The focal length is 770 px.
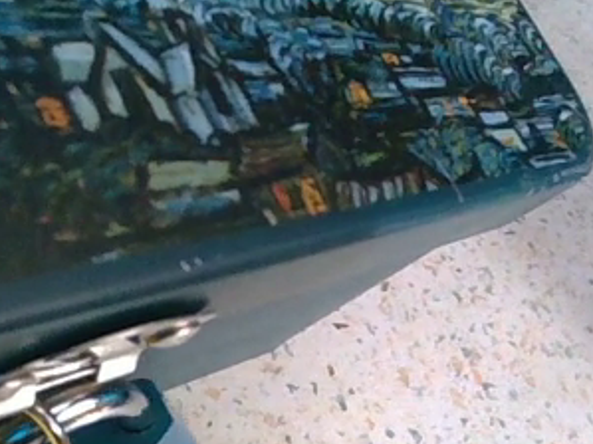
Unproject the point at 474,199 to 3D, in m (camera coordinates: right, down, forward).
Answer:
(0.019, -0.002, 0.084)

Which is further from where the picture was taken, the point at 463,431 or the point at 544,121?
the point at 463,431

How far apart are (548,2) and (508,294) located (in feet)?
0.62

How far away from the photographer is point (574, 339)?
0.754 feet

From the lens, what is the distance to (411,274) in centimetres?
19.7

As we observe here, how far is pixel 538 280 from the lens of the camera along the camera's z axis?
234mm

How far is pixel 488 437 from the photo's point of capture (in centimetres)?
18.6

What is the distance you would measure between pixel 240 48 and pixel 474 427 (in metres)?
0.14

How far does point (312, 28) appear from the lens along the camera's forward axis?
0.260 ft

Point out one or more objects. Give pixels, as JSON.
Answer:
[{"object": "padlock", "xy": [58, 413]}]

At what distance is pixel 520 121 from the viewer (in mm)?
96

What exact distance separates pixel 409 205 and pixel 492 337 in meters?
0.14

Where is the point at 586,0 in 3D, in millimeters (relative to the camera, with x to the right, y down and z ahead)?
(142, -109, 390)

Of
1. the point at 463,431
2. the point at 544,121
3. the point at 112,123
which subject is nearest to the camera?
the point at 112,123

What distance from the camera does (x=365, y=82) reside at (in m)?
0.08

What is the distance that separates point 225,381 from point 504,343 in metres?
0.09

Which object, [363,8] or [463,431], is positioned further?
[463,431]

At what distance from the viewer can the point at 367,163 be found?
74 millimetres
